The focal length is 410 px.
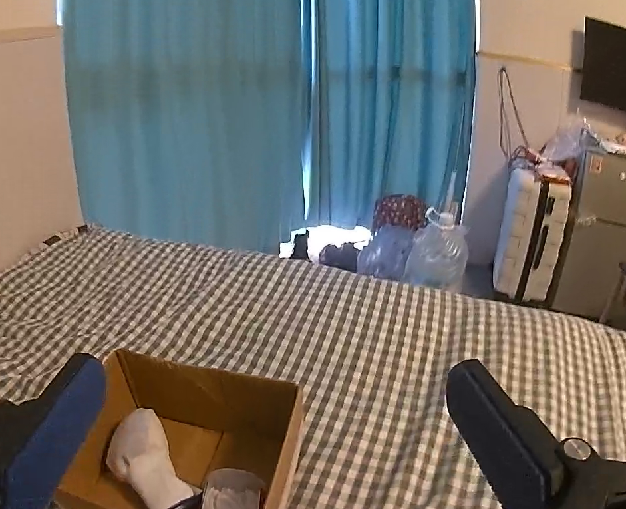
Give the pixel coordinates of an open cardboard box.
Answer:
[279,466]

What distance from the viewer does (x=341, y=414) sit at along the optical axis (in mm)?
469

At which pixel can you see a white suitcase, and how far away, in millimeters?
(531,226), 1630 millimeters

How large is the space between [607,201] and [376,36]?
1462 millimetres

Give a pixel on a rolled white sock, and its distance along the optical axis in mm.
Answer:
(146,456), 355 mm

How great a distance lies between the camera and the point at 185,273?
734 mm

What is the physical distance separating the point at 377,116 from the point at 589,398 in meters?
2.00

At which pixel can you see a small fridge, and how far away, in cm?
(605,233), 152.7 cm

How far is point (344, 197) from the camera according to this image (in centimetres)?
245.0

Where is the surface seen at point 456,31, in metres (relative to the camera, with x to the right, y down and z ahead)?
(0.787, -1.169, 1.862)

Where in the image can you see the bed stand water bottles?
(432, 253)

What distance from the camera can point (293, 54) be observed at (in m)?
1.97

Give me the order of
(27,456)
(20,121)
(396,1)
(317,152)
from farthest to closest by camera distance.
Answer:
(317,152) → (396,1) → (20,121) → (27,456)

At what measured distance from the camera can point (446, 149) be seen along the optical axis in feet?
7.09

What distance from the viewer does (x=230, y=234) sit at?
5.570 feet

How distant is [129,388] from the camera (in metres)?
0.44

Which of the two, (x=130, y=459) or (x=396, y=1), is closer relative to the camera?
(x=130, y=459)

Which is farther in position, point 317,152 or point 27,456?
point 317,152

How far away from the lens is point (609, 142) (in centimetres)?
150.5

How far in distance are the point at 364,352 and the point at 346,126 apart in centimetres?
192.2

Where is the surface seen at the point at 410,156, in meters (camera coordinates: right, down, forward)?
(0.562, -0.553, 2.263)

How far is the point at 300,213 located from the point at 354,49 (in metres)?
1.01

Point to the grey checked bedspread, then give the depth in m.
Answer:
[412, 326], 0.589 m
